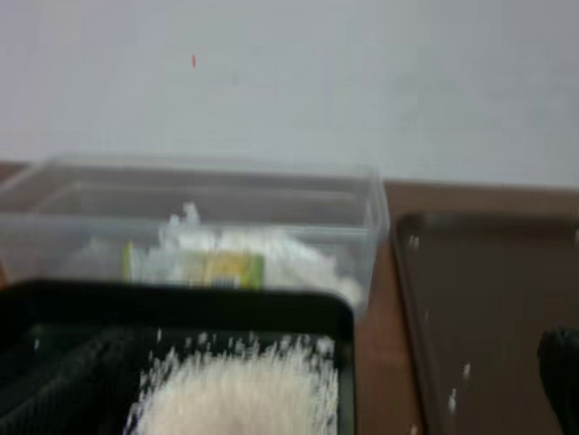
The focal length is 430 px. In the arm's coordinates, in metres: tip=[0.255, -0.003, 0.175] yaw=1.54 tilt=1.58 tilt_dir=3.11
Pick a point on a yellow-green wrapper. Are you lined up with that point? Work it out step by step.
Yellow-green wrapper: pixel (209, 267)
Spot straight below the gripper: below the picture
Gap right in the picture: about -0.095 m
Gap up in the picture: about 0.216 m
Picture right, in the arm's axes = (cos(yaw), sin(yaw)) = (cos(1.54), sin(1.54)) = (0.031, 1.000)
Picture up, in the arm's axes = (-sin(yaw), cos(yaw)) = (-1.000, 0.031)
Move = gap right * picture right + gap up * picture up = -0.095 * (0.031, 1.000) + 0.216 * (-1.000, 0.031) = (-0.219, -0.088) m
New position = tip + move = (0.255, -0.003) + (-0.219, -0.088) = (0.036, -0.091) m
Length of the move = sqrt((-0.219)^2 + (-0.088)^2) = 0.236 m
Lined up (within 0.02 m)? 0.236 >= 0.02, so no
